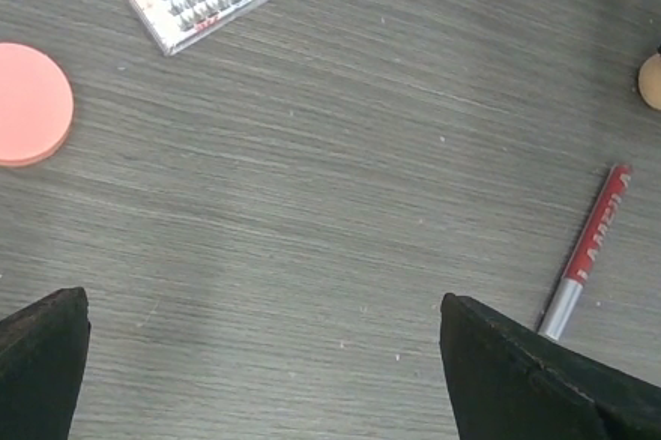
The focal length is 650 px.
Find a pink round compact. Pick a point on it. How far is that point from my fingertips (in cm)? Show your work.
Where the fingertips would meet: pixel (262, 310), depth ≈ 14.9 cm
Pink round compact: pixel (9, 96), depth ≈ 29.0 cm
Ahead = object depth − fingertip depth = 29.0 − 14.9 = 14.1 cm
Right of the fingertips ≈ -11.6 cm
Down from the fingertips ≈ -7.9 cm
Straight-line distance = √(ahead² + right² + down²) = √(14.1² + (-11.6)² + (-7.9)²) = 19.9 cm
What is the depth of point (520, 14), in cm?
41.7
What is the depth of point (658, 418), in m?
0.076
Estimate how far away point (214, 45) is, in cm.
34.4
